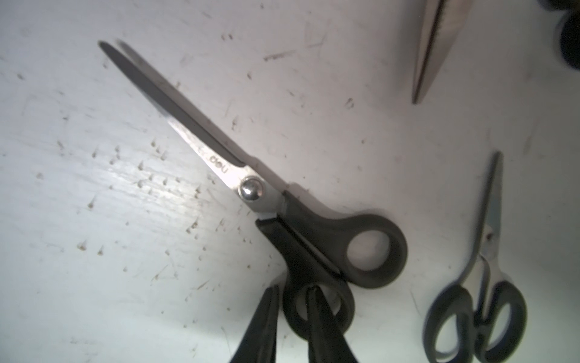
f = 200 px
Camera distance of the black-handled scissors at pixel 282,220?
82 mm
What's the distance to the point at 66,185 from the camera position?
71 mm
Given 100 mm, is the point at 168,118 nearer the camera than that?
yes
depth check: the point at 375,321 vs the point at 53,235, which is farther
the point at 375,321
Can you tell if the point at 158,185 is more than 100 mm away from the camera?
no
